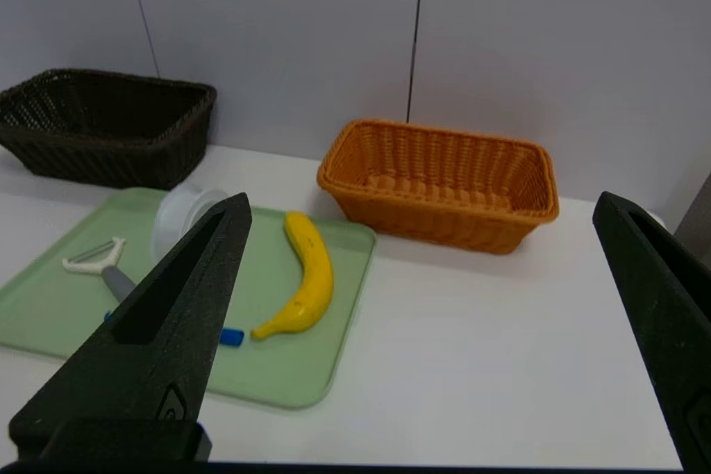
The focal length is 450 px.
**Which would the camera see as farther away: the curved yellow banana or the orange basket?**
orange basket

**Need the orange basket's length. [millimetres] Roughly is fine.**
294

